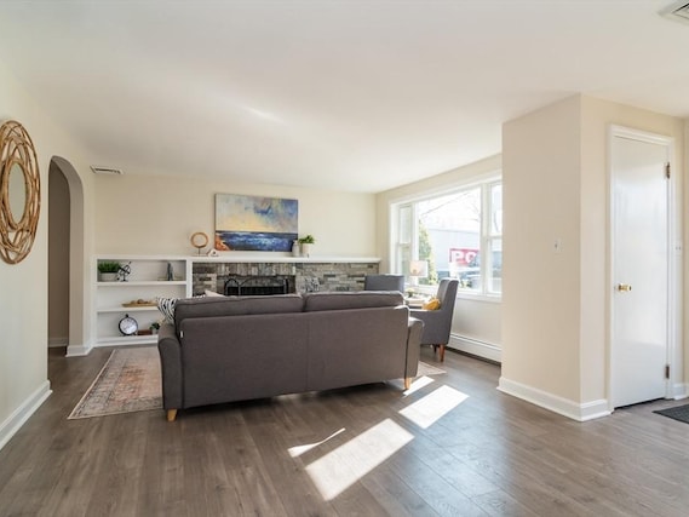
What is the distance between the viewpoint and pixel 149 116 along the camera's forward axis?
3.83m

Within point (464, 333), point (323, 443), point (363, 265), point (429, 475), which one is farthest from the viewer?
point (363, 265)

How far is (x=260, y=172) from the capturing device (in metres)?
6.05

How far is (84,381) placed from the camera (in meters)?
4.19

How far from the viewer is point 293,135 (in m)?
4.26

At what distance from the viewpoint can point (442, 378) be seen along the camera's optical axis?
4.20 m

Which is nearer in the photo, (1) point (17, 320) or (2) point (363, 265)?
(1) point (17, 320)

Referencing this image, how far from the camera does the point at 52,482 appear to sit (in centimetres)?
229

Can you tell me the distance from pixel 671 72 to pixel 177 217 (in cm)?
606

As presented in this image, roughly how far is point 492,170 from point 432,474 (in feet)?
12.2

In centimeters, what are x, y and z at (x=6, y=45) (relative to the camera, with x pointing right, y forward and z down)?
(-202, 263, -127)

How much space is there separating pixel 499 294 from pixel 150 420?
3.81 meters

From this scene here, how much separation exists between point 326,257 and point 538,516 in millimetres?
5580

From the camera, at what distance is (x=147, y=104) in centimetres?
353

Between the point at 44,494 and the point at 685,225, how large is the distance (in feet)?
16.1

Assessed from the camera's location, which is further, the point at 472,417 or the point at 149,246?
the point at 149,246

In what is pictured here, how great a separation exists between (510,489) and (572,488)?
0.32m

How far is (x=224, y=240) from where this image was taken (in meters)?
6.74

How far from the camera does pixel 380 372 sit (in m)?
3.78

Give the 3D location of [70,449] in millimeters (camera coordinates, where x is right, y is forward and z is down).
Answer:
(-1682, 2691, 1178)

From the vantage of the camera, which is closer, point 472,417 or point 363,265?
point 472,417

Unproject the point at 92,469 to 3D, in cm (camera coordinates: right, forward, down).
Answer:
(-140, 243, 117)

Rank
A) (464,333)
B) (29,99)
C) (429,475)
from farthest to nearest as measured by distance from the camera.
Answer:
1. (464,333)
2. (29,99)
3. (429,475)
